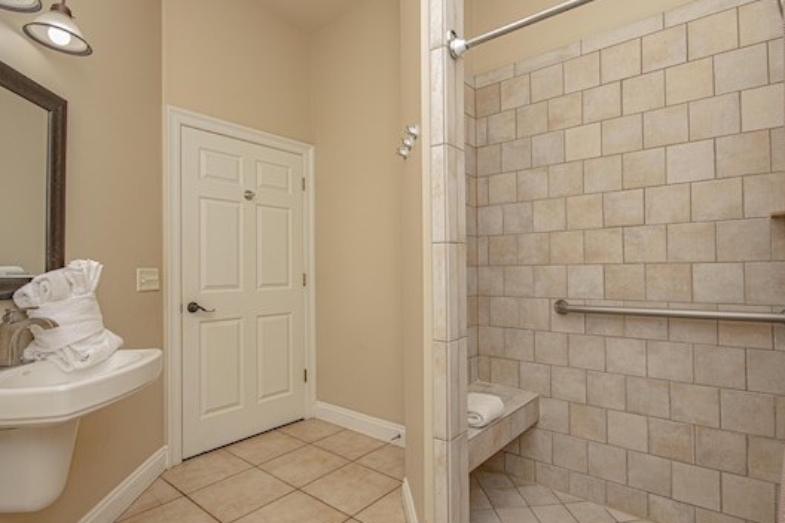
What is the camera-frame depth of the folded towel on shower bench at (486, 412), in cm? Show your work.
Edges: (467, 409), (505, 409)
True span across the view: about 16.6 cm
Apparent span = 505 - 467 = 38 px
Focal length: about 390 px
Distance from the camera = focal length * true span / apparent span = 390 * 16.6 / 38 = 170.4 cm
